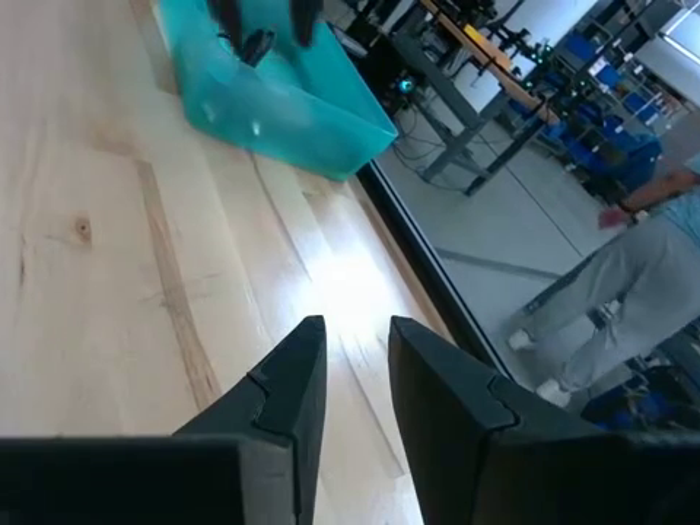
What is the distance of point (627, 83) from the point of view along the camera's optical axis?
4.621 metres

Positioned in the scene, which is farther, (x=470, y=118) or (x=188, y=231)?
(x=470, y=118)

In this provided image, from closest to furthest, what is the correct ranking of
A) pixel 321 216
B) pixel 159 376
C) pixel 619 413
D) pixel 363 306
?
pixel 159 376, pixel 363 306, pixel 321 216, pixel 619 413

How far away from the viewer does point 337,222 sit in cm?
40.2

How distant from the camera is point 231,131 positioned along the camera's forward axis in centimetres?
36.7

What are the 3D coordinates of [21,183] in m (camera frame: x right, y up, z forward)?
(-0.163, 0.039, 0.224)

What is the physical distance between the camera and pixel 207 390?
0.218 meters

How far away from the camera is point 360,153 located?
426 millimetres

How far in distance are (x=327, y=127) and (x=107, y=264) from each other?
224mm

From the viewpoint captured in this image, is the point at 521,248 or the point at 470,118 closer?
the point at 470,118

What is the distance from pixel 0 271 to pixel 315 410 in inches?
7.23

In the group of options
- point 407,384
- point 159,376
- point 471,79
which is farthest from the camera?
point 471,79

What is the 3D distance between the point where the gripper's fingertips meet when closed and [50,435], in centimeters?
13.1

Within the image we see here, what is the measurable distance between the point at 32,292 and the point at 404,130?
3.508 meters

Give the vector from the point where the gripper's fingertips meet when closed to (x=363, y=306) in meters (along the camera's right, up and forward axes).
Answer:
(0.006, -0.014, 0.235)

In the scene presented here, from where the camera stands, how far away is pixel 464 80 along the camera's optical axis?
3.472 meters

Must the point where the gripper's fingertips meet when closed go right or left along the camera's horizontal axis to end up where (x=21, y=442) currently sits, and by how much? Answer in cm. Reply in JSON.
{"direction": "left", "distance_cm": 2.8}

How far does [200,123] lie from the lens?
14.01 inches

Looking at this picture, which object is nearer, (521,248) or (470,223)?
(470,223)

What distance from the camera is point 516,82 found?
10.010 feet

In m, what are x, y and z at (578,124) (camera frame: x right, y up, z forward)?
(2.262, 1.372, 4.835)

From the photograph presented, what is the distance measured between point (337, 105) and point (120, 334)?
37.3cm

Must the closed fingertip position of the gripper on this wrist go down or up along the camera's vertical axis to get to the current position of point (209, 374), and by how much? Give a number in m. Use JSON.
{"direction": "down", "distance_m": 0.036}

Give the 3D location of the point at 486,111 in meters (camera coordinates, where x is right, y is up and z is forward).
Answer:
(0.869, 0.969, 3.091)

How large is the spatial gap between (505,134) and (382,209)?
343.5 centimetres

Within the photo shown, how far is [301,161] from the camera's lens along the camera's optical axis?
0.413m

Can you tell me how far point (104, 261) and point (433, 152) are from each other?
3405 mm
